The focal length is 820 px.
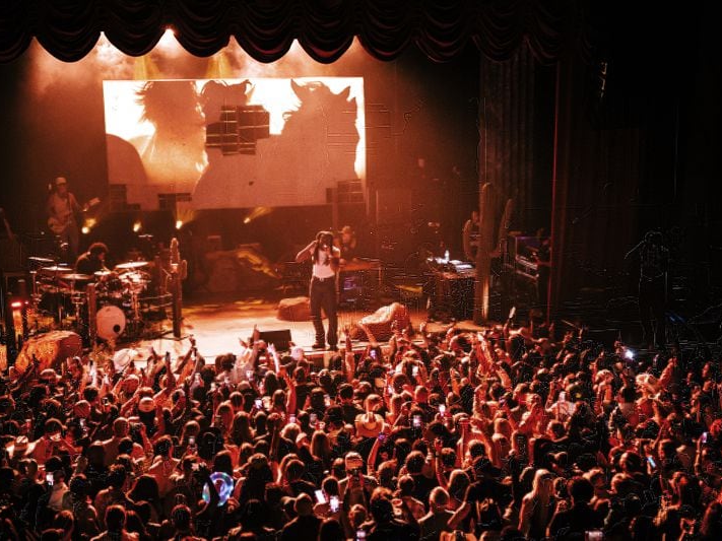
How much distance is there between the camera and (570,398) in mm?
7742

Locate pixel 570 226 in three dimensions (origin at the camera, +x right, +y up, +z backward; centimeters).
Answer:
(376, 78, -1470)

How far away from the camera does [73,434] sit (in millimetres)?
7169

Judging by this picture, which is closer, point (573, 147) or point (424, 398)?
point (424, 398)

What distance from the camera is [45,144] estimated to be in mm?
16981

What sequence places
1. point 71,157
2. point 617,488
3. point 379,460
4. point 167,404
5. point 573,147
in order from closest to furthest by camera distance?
point 617,488 → point 379,460 → point 167,404 → point 573,147 → point 71,157

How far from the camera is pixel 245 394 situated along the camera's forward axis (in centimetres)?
784

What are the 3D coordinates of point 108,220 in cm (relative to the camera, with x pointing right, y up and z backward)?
(-534, 105, -1731)

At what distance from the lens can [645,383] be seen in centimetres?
846

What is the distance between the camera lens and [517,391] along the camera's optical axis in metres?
7.82

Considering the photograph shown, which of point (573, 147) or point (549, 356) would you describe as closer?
point (549, 356)

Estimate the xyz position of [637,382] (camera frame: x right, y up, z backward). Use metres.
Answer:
(2.91, -1.18, -8.61)

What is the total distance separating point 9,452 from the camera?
22.0 ft

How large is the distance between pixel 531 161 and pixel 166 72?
779 centimetres

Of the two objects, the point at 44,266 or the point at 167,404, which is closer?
the point at 167,404

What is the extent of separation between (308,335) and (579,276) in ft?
16.2

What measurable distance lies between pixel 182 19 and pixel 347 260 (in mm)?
6376

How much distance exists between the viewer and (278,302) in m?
16.1

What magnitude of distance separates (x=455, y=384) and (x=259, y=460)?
10.1 feet

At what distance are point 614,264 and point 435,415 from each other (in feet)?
26.1

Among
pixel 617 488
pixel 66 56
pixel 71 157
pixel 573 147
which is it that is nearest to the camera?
pixel 617 488

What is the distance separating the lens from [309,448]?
661 cm

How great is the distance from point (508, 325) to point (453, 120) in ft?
29.1
